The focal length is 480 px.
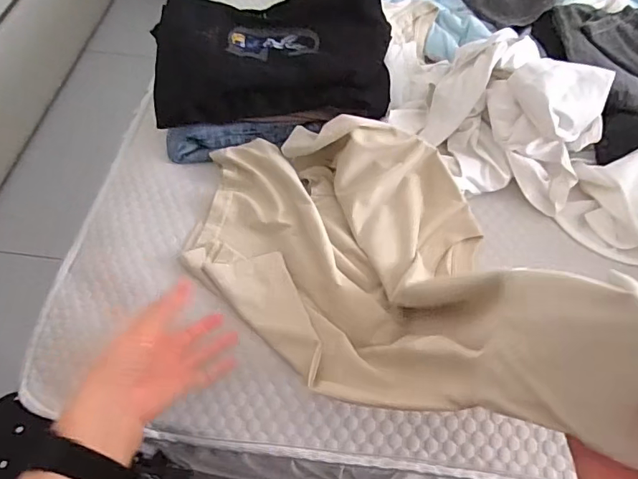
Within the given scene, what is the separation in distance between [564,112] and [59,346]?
2.181ft

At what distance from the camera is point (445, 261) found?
60.4 cm

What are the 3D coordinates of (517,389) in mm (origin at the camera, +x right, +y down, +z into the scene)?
(122, 92, 297)

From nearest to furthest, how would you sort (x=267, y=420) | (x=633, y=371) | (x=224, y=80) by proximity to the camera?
(x=633, y=371)
(x=267, y=420)
(x=224, y=80)

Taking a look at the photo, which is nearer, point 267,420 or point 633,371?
point 633,371

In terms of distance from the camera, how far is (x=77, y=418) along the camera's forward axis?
353mm

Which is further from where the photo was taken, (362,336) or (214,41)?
(214,41)

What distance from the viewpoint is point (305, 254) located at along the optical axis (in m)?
0.575

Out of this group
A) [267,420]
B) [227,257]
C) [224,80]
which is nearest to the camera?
[267,420]

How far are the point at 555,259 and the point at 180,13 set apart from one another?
0.628 metres

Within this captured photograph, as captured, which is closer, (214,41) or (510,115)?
(510,115)

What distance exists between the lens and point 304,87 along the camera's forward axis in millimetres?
676

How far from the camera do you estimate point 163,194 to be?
0.659 m

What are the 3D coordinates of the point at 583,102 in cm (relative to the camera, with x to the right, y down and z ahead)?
(31.7, -16.4, 57.2)

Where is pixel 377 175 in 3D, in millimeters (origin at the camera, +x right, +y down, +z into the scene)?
(75, -83, 615)

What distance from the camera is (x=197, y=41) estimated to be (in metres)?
0.671

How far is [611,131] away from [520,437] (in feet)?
1.429

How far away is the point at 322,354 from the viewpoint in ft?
1.677

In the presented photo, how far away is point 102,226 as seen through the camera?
2.060 feet

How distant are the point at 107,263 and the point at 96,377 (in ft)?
0.840

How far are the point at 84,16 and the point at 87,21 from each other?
0.028 m

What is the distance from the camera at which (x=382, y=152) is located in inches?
24.04

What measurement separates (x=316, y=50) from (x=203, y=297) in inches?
14.93
